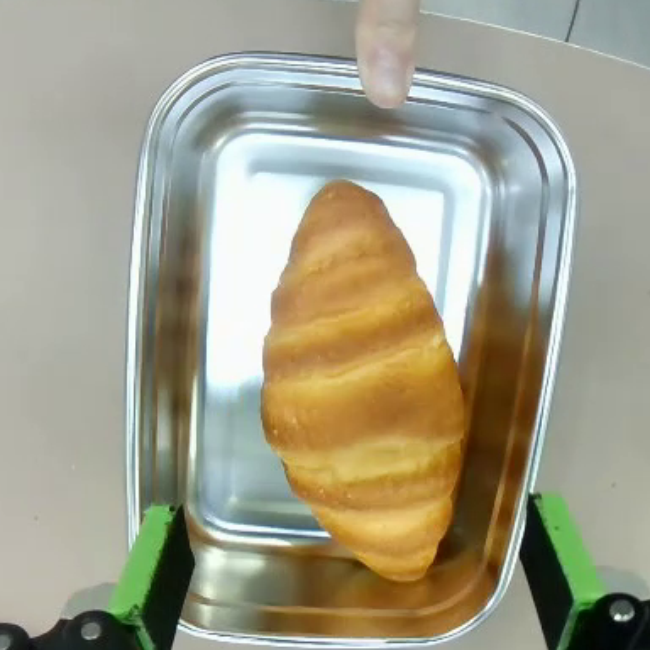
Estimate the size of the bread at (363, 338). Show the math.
Real size ≈ 13.2 cm
Edge pixels: (363, 190), (363, 561)
Apparent size = 561 - 190 = 371 px
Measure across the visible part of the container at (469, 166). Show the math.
Real size ≈ 12.8 cm
Edge pixels: (128, 335), (553, 373)
Apparent size = √((553 - 128)² + (373 - 335)²) = 427 px
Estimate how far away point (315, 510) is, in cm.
20.9
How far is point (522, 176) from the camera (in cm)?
19.1
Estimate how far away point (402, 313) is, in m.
0.191
